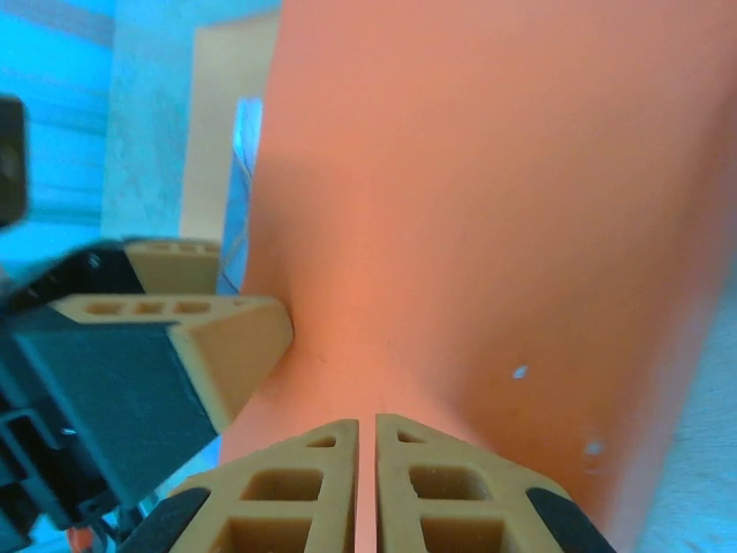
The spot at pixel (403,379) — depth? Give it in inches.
I'd say 4.5in.
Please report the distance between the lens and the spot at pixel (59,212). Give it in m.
Around 0.553m.
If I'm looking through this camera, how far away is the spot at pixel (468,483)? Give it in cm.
Roughly 7.2cm.
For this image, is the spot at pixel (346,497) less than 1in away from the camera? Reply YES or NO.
NO.
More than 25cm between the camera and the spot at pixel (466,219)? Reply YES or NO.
NO.
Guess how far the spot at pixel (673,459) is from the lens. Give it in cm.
I'd say 13.0cm.
